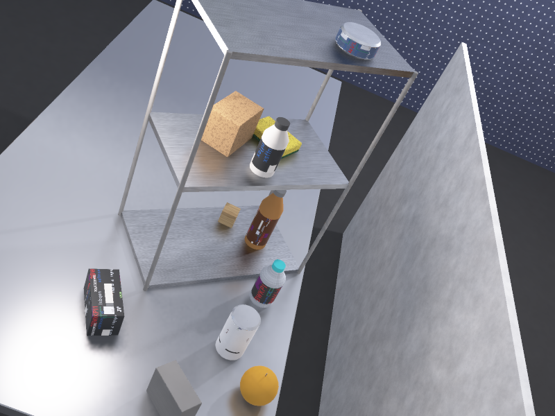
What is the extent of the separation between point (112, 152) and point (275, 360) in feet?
2.43

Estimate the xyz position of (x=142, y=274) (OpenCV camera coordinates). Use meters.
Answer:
(-0.310, 0.152, 1.403)

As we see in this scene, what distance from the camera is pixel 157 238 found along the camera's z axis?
1498 millimetres

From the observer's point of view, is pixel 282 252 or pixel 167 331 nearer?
pixel 167 331

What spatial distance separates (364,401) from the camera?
5.972 feet

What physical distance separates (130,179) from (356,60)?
61.8 cm

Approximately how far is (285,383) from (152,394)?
113.7 centimetres

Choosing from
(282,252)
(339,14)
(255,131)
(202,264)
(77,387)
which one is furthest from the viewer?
(282,252)

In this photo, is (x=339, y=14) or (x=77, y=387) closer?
(x=77, y=387)

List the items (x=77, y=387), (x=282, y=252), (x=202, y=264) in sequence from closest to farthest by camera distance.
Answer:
(x=77, y=387) → (x=202, y=264) → (x=282, y=252)

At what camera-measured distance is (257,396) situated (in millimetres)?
1233

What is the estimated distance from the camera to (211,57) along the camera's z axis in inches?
89.60

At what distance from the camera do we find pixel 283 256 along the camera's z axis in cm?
161.6

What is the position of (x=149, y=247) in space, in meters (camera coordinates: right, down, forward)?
(-0.308, 0.096, 1.467)

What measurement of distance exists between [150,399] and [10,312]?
33.4 cm

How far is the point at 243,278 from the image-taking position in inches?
60.03

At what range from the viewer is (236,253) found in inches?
61.43

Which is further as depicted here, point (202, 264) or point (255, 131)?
point (202, 264)

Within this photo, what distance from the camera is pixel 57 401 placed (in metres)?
1.13

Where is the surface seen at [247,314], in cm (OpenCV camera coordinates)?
(-6.4, 22.5, 128.6)

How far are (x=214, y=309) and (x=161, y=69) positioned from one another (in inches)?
21.84

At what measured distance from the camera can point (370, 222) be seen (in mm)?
2599

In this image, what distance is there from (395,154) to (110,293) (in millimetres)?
1671
